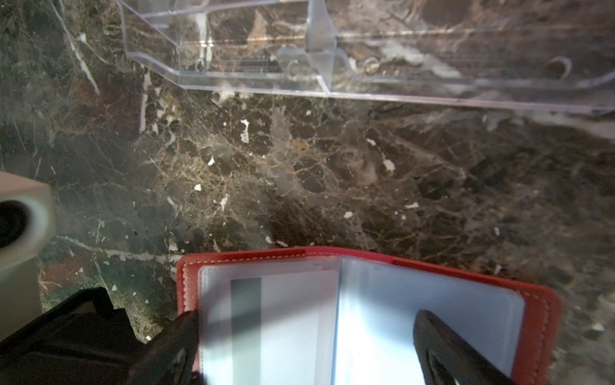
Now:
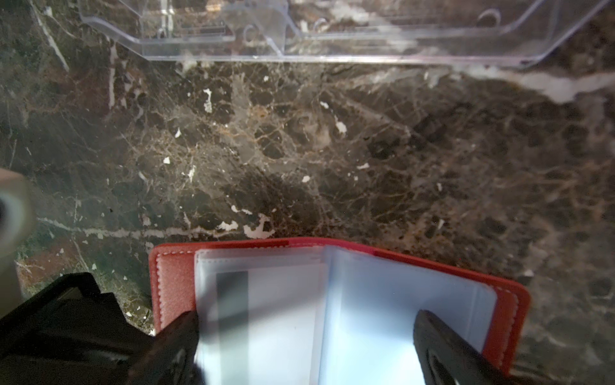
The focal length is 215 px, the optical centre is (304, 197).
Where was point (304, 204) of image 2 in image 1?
[345, 239]
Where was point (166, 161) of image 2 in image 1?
[197, 188]
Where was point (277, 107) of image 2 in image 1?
[319, 141]
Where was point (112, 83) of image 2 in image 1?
[144, 109]
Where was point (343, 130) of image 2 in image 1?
[391, 168]
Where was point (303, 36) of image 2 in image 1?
[351, 73]
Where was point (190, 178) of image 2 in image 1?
[222, 206]
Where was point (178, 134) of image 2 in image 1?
[211, 162]
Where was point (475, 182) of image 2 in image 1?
[537, 228]
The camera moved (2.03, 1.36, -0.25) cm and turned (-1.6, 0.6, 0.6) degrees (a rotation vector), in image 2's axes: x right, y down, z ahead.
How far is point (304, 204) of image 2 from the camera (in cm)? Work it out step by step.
Same point in image 1: (345, 239)
Lens distortion: small
With the camera's turn undone = (345, 239) rotated by (1.6, -0.6, -0.6) degrees = (343, 232)
Shift in x = 343 - 304 = 39 px
Pixels from centre = 343 - 304 = 39 px
Depth = (focal length * move right - pixels from centre * move ahead) / shift = (215 * 2.03 - 39 * (-0.25)) / 39 = (436.45 - (-9.75)) / 39 = 446.2 / 39 = 11.4 cm
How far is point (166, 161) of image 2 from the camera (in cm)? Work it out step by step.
Same point in image 1: (197, 188)
Lens distortion: small
With the camera's turn undone = (197, 188) rotated by (1.6, -0.6, -0.6) degrees = (194, 183)
Shift in x = 194 - 166 = 28 px
Pixels from centre = 194 - 304 = -110 px
Depth = (focal length * move right - pixels from centre * move ahead) / shift = (215 * 2.03 - (-110) * (-0.25)) / 28 = (436.45 - 27.5) / 28 = 408.95 / 28 = 14.6 cm
